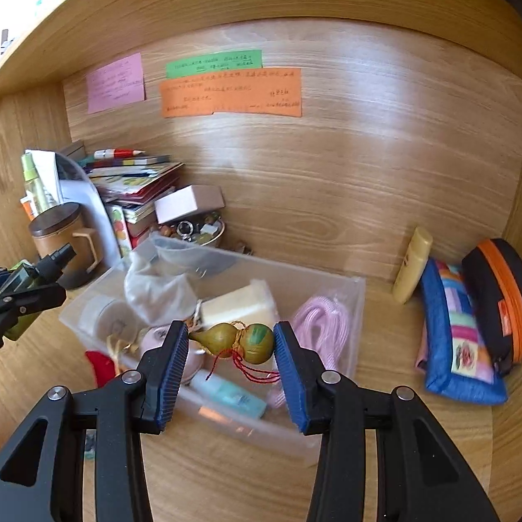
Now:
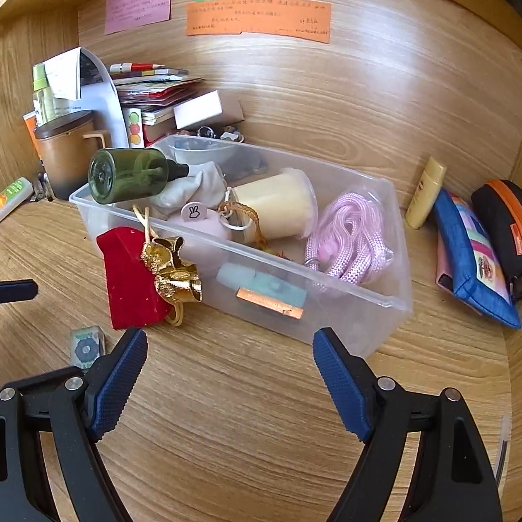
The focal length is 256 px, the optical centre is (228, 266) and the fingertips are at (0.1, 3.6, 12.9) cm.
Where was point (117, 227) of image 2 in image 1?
[98, 352]
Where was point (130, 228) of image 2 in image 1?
[107, 357]
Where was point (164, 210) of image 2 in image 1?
[139, 329]
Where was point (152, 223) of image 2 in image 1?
[121, 359]
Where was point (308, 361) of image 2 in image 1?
[263, 462]
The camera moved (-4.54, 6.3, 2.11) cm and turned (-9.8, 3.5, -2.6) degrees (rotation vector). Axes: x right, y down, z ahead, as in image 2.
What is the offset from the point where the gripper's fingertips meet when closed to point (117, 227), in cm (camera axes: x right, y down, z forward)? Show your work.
In image 1: (98, 352)
Lens distortion: too large to triangulate
Depth ≈ 17.1 cm
Right of the camera ≈ -8.0 cm
Down from the camera ≈ -2.8 cm
From the fingertips = (right, down, depth) - fingertips = (-8.0, -2.8, 17.1) - (0.1, 3.6, 12.9) = (-8.1, -6.4, 4.2) cm
Would closing now pinch that exact spot? no
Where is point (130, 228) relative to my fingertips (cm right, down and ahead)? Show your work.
In image 1: (107, 357)
Lens distortion: too large to triangulate
Depth ≈ 16.4 cm
Right of the camera ≈ -6.6 cm
Down from the camera ≈ -2.5 cm
From the fingertips = (right, down, depth) - fingertips = (-6.6, -2.5, 16.4) - (0.1, 3.6, 12.9) = (-6.7, -6.1, 3.5) cm
Would closing now pinch that exact spot? no
